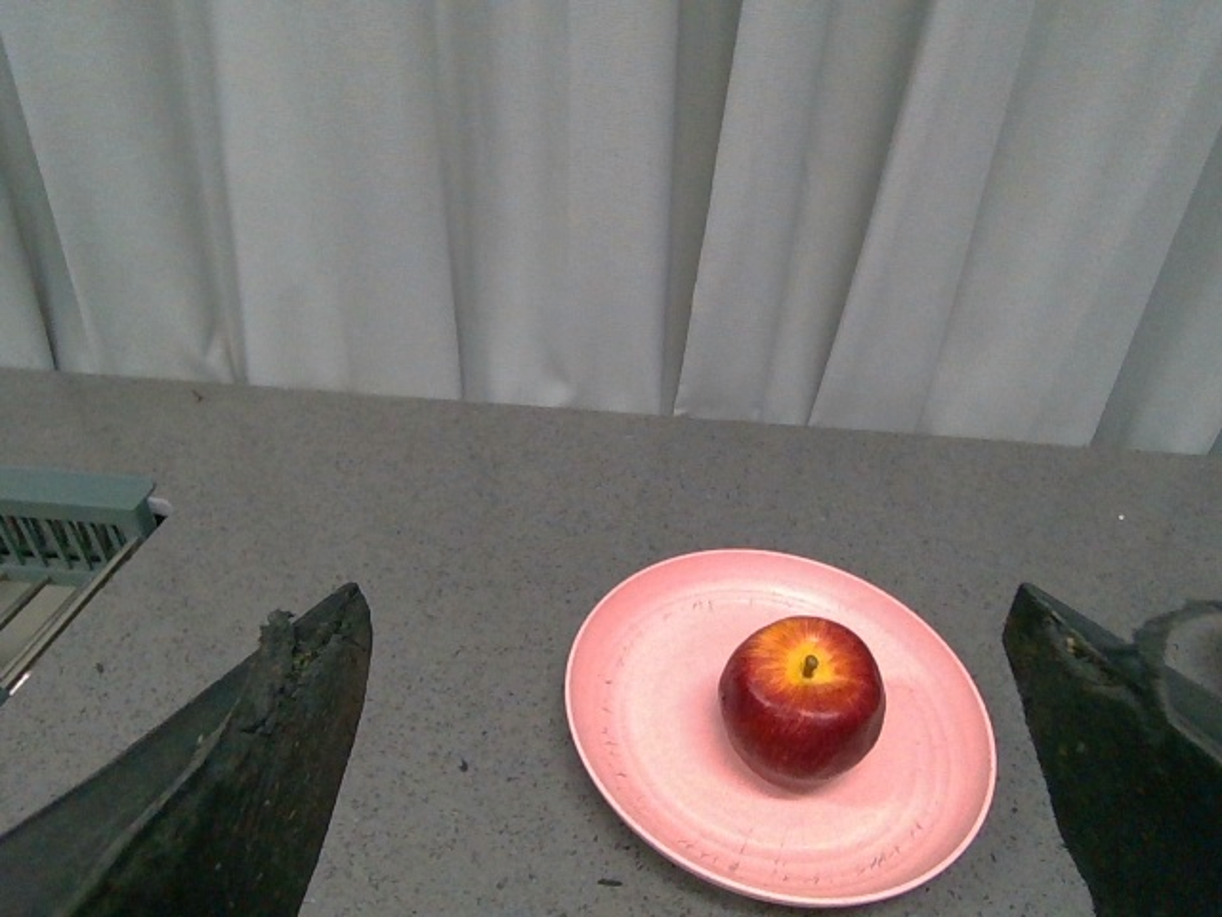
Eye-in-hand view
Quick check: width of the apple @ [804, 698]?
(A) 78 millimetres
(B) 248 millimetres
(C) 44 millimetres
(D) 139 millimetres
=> (A)
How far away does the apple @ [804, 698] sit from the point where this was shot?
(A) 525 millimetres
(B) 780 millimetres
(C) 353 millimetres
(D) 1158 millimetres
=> (C)
